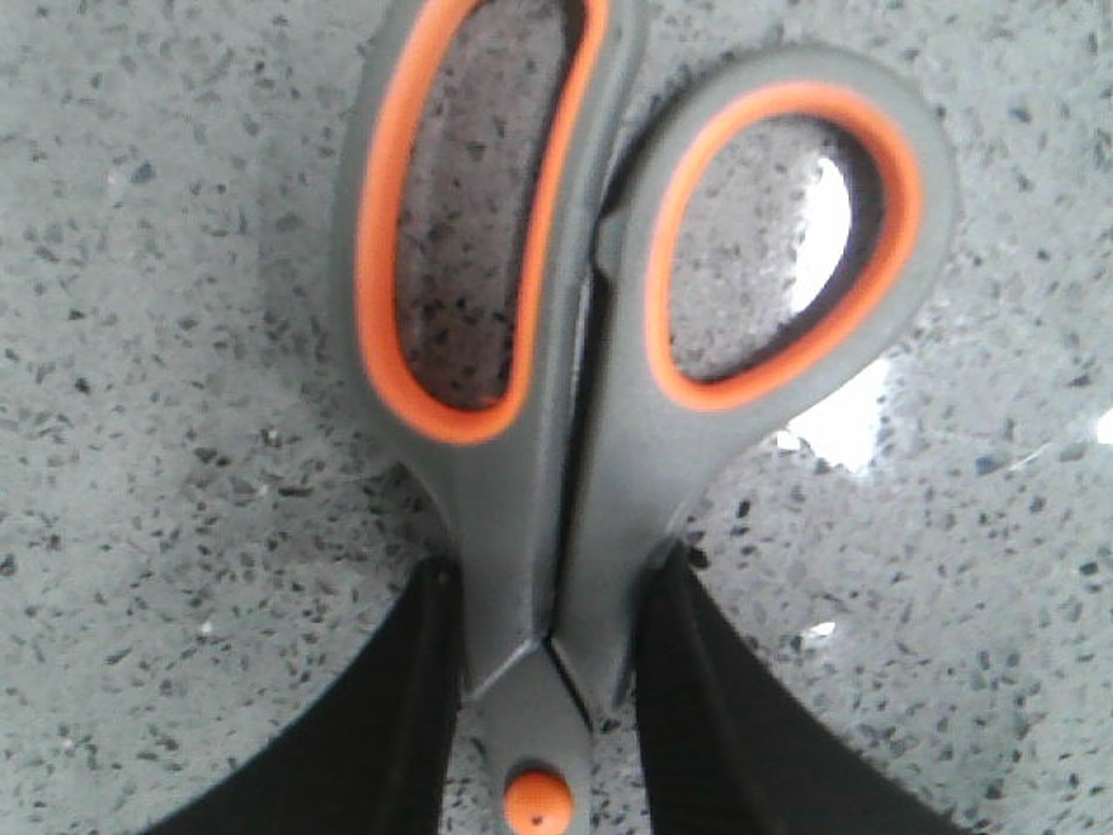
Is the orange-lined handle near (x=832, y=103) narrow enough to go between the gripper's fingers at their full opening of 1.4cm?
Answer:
no
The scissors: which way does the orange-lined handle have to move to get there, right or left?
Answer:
left
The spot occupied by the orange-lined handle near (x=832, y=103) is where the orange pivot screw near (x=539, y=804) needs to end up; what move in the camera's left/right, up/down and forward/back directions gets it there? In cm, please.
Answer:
3.7cm to the right; 9.5cm up; 1.4cm back
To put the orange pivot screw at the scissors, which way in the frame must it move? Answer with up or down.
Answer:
up
